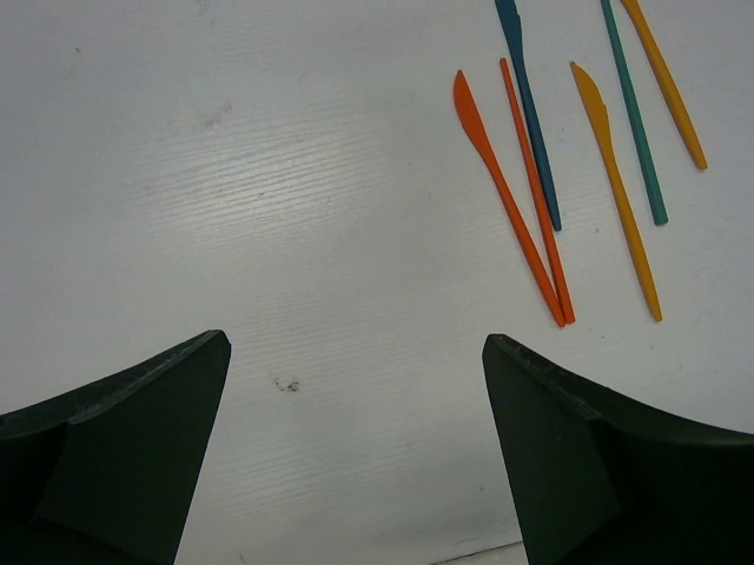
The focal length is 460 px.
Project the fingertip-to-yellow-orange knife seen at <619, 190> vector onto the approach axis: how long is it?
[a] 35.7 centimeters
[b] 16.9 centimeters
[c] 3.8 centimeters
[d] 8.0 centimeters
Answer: b
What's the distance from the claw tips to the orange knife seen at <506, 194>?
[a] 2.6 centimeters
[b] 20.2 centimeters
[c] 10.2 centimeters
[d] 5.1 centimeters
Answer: b
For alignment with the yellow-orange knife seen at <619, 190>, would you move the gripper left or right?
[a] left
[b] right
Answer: b
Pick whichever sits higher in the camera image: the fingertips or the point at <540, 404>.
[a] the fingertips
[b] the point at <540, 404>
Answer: a
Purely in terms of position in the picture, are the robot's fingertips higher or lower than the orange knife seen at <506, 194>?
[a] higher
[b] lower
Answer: b
